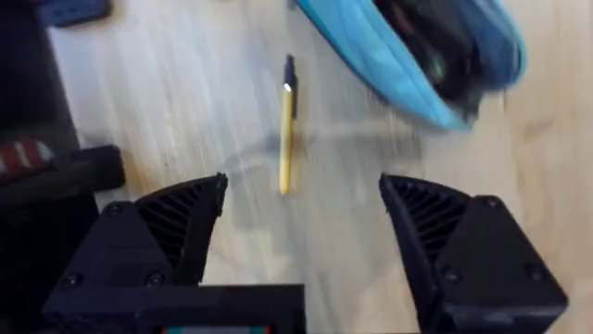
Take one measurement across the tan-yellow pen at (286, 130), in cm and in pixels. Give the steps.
Real size ≈ 14.5 cm
Edge pixels: (284, 194), (290, 56)
Size in pixels = √((290 − 284)² + (194 − 56)²) = 138 px
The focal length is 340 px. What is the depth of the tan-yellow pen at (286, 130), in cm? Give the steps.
Distance from the camera = focal length × real size ÷ size in pixels = 340 × 14.5 ÷ 138 = 35.7 cm
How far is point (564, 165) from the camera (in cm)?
35.4
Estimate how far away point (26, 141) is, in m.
0.35
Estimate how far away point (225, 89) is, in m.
0.36
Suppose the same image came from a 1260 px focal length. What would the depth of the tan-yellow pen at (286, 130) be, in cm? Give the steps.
Distance from the camera = focal length × real size ÷ size in pixels = 1260 × 14.5 ÷ 138 = 132.4 cm
